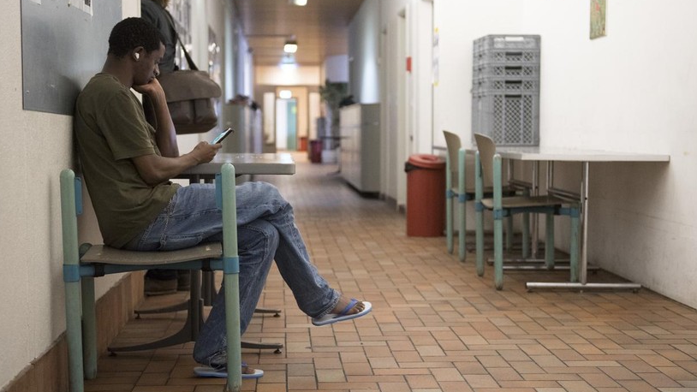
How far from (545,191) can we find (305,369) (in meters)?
3.46

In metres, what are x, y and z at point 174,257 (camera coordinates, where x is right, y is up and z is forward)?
(-0.52, -0.18, 2.69)

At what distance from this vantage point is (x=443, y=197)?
7.11 metres

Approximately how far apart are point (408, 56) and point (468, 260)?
330cm

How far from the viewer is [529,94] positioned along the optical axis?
6582 millimetres

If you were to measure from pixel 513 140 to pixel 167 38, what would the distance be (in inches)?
126

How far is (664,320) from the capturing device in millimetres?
3987

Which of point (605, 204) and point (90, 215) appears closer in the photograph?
point (90, 215)

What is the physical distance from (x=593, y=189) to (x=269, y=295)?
2194 mm

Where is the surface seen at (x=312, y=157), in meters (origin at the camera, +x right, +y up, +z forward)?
(-0.95, 1.02, 23.58)

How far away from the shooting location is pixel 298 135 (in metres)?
33.6

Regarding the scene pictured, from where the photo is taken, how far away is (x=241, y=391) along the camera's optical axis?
9.44ft

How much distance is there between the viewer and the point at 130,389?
9.59 feet

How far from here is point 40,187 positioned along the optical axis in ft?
8.51

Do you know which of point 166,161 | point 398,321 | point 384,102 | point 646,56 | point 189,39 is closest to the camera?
point 166,161

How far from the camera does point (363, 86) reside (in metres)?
13.8

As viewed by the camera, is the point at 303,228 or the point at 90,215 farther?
the point at 303,228

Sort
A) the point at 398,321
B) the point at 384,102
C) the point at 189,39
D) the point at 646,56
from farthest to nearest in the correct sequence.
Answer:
1. the point at 384,102
2. the point at 189,39
3. the point at 646,56
4. the point at 398,321

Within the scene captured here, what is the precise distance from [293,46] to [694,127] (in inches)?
547

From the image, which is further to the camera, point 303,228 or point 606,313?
point 303,228

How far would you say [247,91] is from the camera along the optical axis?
2085 cm

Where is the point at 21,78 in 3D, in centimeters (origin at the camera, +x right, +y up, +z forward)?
(-87, 31, 240)

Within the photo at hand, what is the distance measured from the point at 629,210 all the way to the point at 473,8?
261 centimetres
